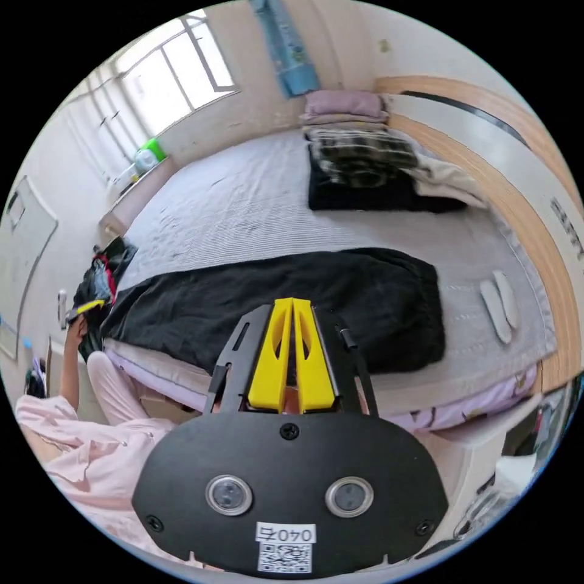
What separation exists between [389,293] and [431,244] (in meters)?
0.296

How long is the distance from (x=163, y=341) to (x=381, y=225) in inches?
29.58

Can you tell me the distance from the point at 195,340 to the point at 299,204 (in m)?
0.569

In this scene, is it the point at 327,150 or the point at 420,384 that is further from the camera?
the point at 327,150

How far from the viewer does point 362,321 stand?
0.273 meters

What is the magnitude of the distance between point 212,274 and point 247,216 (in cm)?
30.8

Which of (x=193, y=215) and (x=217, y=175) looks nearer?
(x=193, y=215)

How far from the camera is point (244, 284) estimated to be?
1.345 ft

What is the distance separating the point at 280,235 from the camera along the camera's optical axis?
0.520 metres

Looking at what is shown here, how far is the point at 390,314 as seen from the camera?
0.834ft

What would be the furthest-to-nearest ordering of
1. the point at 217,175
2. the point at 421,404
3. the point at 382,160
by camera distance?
the point at 217,175 → the point at 382,160 → the point at 421,404

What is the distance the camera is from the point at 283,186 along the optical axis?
2.243 feet

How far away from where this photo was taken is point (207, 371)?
14.00 inches

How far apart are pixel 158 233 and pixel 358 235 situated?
3.554 feet

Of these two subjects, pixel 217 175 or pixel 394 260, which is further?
pixel 217 175

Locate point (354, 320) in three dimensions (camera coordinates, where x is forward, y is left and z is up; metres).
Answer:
(0.282, -0.109, -0.039)

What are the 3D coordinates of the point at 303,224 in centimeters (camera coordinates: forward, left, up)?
(52.3, -3.7, 23.7)

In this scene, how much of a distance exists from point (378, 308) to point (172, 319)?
0.539 m

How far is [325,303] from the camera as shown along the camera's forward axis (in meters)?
0.323

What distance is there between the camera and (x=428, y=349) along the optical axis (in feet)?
0.786

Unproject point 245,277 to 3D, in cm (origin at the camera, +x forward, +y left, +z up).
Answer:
(42.1, 11.8, 5.2)

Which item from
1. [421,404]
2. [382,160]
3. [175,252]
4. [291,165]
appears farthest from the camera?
[291,165]

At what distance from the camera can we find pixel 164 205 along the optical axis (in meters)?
1.047
